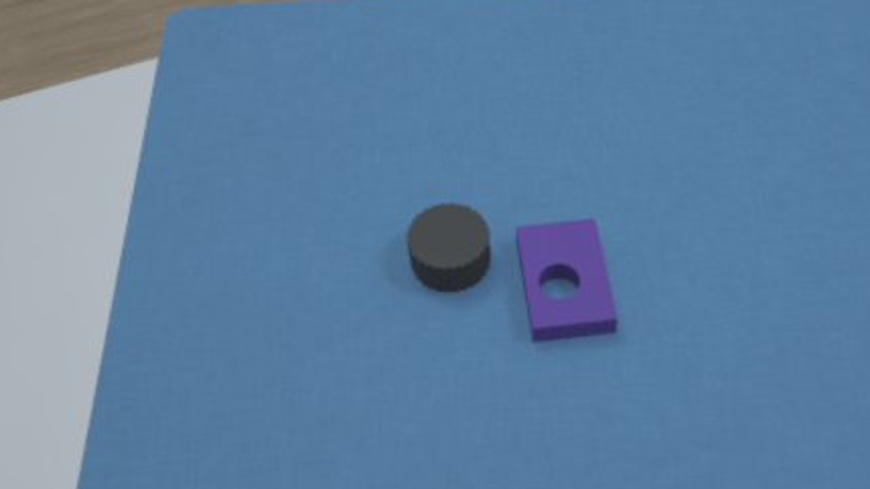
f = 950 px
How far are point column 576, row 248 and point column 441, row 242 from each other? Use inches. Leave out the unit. 3
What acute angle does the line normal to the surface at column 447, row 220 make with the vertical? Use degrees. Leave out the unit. 0
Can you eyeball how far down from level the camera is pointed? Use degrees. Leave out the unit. 53
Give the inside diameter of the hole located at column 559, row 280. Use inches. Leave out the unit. 1
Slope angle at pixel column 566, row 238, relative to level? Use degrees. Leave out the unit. 0
